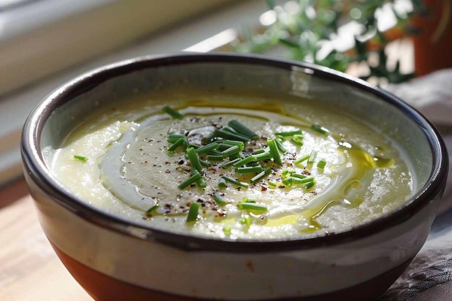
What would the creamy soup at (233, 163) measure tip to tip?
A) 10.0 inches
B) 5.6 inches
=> B)
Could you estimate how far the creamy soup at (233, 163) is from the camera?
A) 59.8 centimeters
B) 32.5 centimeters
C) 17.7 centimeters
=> B)
